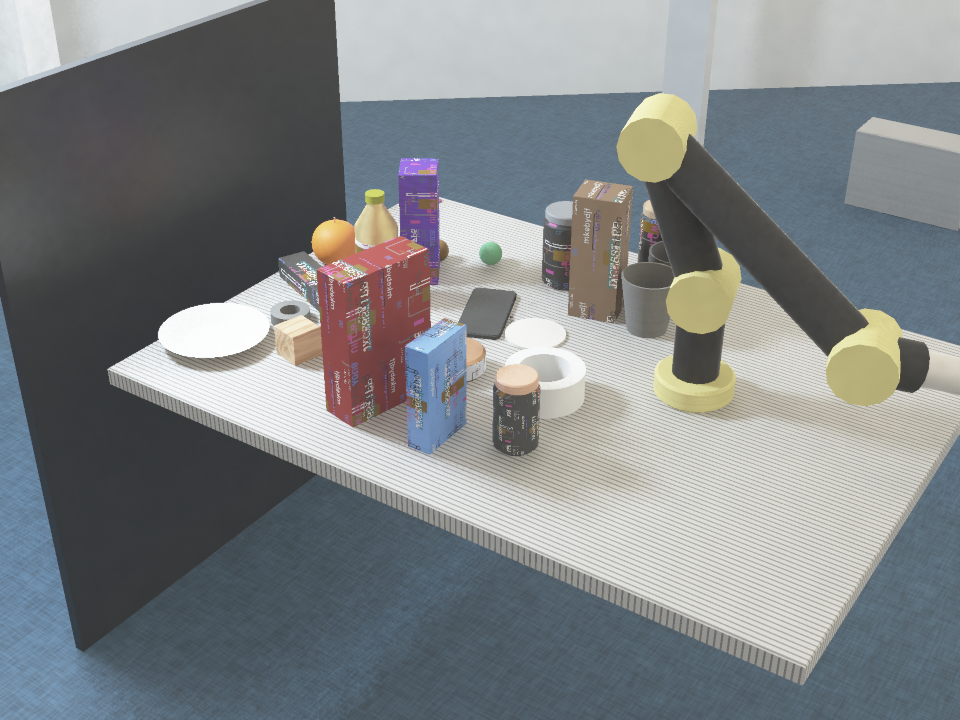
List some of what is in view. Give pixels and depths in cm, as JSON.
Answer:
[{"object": "phone", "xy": [487, 312], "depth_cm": 204.8}, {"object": "box", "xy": [371, 326], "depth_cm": 173.1}]

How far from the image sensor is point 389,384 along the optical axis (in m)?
1.802

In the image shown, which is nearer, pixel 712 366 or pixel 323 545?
pixel 712 366

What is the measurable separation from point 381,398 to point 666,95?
56.6 cm

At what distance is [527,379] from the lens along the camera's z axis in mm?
1681

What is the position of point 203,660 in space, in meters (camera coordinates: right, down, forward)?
(-0.501, 0.545, 2.333)

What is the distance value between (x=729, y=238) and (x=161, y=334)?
873 mm

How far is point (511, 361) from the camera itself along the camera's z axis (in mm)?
1844

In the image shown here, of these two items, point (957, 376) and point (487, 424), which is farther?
point (487, 424)

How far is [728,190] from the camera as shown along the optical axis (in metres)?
1.640

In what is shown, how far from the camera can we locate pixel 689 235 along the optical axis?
171.0 cm

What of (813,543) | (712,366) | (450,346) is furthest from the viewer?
(712,366)

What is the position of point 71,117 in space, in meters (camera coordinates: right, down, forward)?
(-0.625, -0.371, 1.967)

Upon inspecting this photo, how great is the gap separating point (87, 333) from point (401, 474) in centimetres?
72.4

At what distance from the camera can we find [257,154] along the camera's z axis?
7.700ft

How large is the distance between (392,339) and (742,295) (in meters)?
0.657

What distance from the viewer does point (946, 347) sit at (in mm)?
1976

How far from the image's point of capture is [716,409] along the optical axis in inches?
71.60
